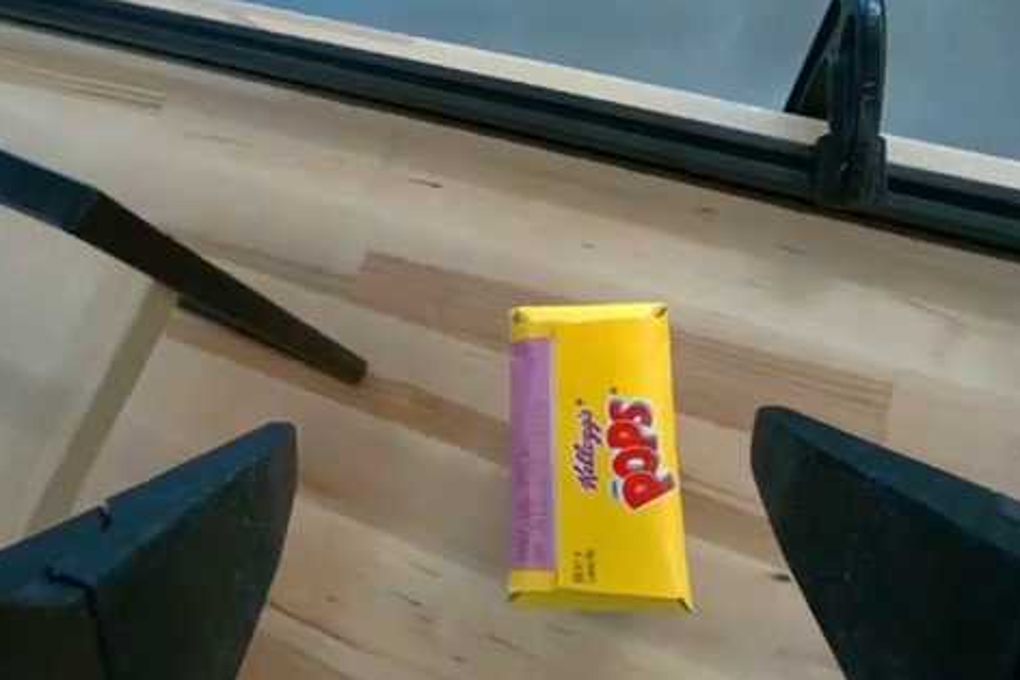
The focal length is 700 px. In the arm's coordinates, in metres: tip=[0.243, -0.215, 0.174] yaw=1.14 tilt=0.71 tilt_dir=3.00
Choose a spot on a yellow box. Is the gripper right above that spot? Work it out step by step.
Yellow box: pixel (593, 458)
Going straight down, the gripper lands at: (561, 474)
Offset right in the image ≈ 0.008 m
Offset up in the image ≈ 0.002 m
Image right, in the arm's axes = (cos(yaw), sin(yaw)) = (cos(1.14), sin(1.14)) = (0.418, 0.909)
Image up, in the arm's axes = (-sin(yaw), cos(yaw)) = (-0.909, 0.418)
Move = offset right × image right + offset up × image up = 0.008 × (0.418, 0.909) + 0.002 × (-0.909, 0.418) = (0.002, 0.008) m
Goal = tip + move = (0.243, -0.215) + (0.002, 0.008) = (0.245, -0.207) m
Distance to move = √(0.002² + 0.008²) = 0.008 m
Lined up (within 0.02 m)? 0.008 < 0.02, so yes
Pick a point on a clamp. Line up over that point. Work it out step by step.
Clamp: pixel (852, 78)
Going straight down, the gripper lands at: (561, 474)
Offset right in the image ≈ 0.110 m
Offset up in the image ≈ 0.154 m
Image right, in the arm's axes = (cos(yaw), sin(yaw)) = (cos(1.14), sin(1.14)) = (0.418, 0.909)
Image up, in the arm's axes = (-sin(yaw), cos(yaw)) = (-0.909, 0.418)
Move = offset right × image right + offset up × image up = 0.110 × (0.418, 0.909) + 0.154 × (-0.909, 0.418) = (-0.094, 0.164) m
Goal = tip + move = (0.243, -0.215) + (-0.094, 0.164) = (0.149, -0.051) m
Distance to move = √((-0.094)² + 0.164²) = 0.189 m
Lined up before the move (within 0.02 m)? 0.189 ≥ 0.02, so no
